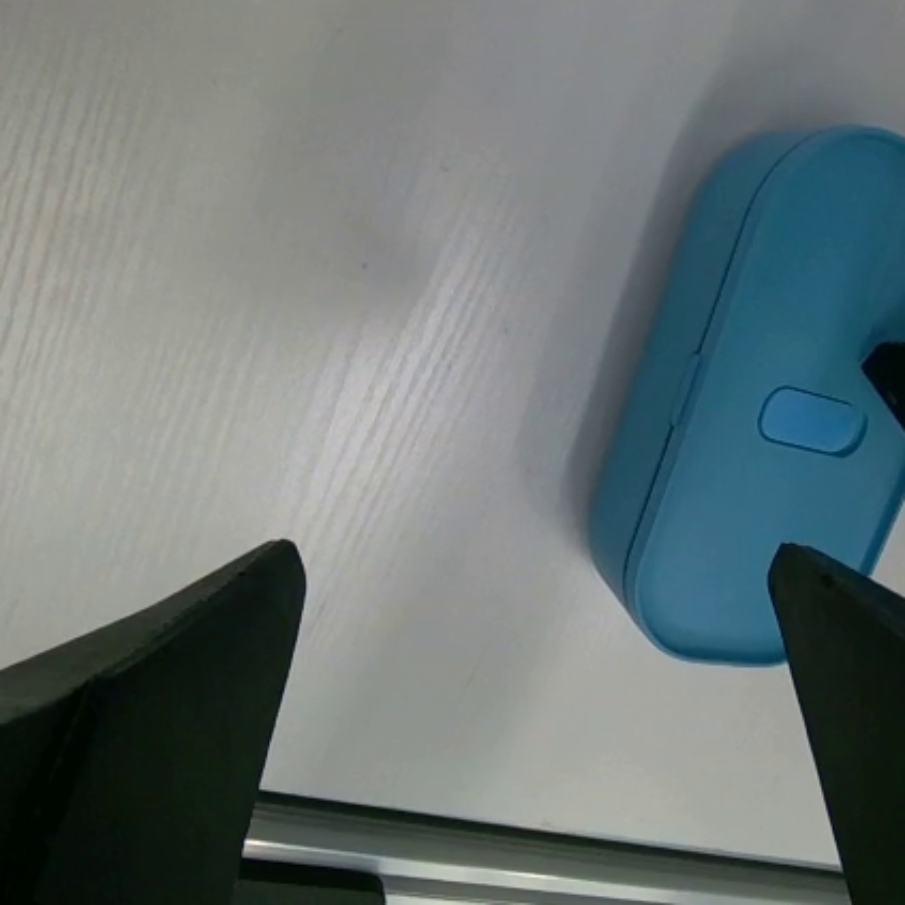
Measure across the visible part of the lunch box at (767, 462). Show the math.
Actual size: about 18.5 cm
Edge pixels: (700, 661), (880, 130)
Size in pixels = sqrt((880 - 700)^2 + (661 - 130)^2) = 561 px
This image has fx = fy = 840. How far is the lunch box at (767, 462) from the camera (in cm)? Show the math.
Distance from the camera = focal length * actual size / size in pixels = 840 * 18.5 / 561 = 27.7 cm
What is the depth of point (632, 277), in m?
0.296
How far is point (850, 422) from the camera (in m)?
0.290
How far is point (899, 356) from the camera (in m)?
0.266
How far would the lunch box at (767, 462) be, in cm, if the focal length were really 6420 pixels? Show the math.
Distance from the camera = focal length * actual size / size in pixels = 6420 * 18.5 / 561 = 211.7 cm
